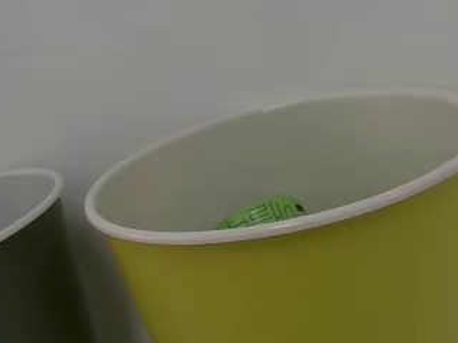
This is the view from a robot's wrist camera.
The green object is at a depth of 39.3 cm.
